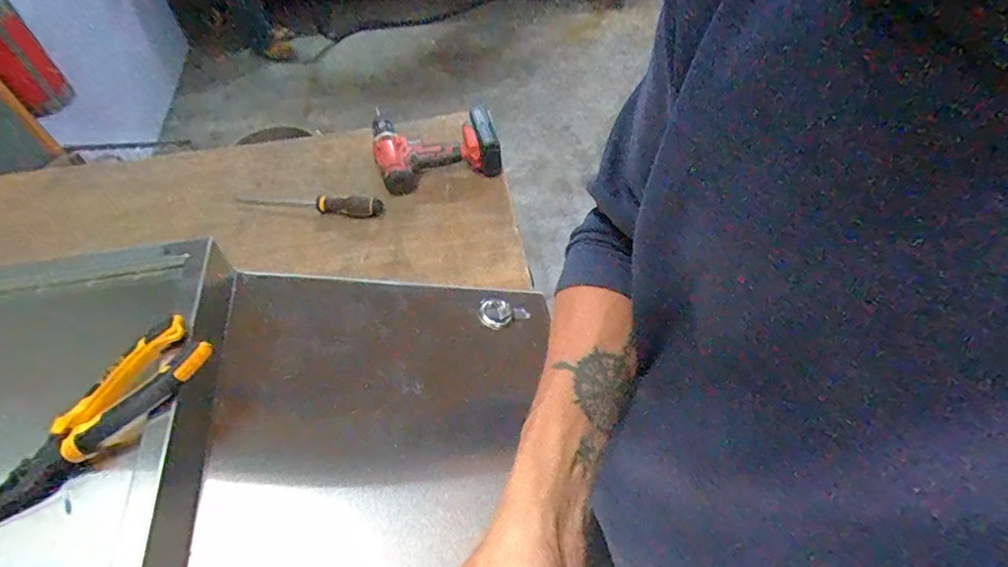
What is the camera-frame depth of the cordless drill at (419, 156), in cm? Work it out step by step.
Edge pixels: (373, 154), (500, 144)
True size parallel to the image plane ≈ 22.2 cm
Size in the image = √((500 − 373)² + (154 − 144)²) = 127 px
Focal length ≈ 520 px
Distance from the camera = focal length × true size ÷ size in the image = 520 × 22.2 ÷ 127 = 90.9 cm
